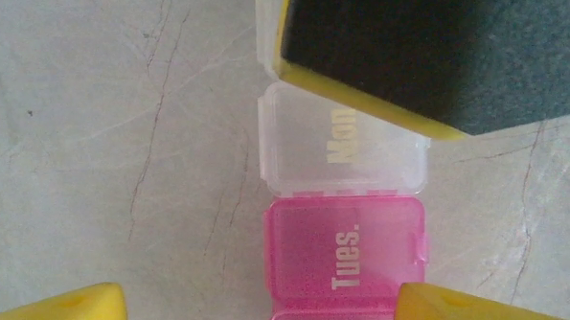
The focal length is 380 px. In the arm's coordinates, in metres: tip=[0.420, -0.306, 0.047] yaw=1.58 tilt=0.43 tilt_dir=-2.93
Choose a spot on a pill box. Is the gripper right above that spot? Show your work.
Pill box: pixel (345, 246)
Going straight down, the gripper lands at: (262, 296)
Gap right in the image: about 0.021 m
Gap up in the image: about 0.014 m
Image right, in the arm's axes = (cos(yaw), sin(yaw)) = (cos(1.58), sin(1.58)) = (-0.009, 1.000)
Image up, in the arm's axes = (-sin(yaw), cos(yaw)) = (-1.000, -0.009)
Move = gap right * image right + gap up * image up = 0.021 * (-0.009, 1.000) + 0.014 * (-1.000, -0.009) = (-0.014, 0.021) m
New position = tip + move = (0.420, -0.306) + (-0.014, 0.021) = (0.406, -0.285) m
Length of the move = sqrt((-0.014)^2 + 0.021^2) = 0.025 m
Lined up (within 0.02 m)? 0.025 >= 0.02, so no
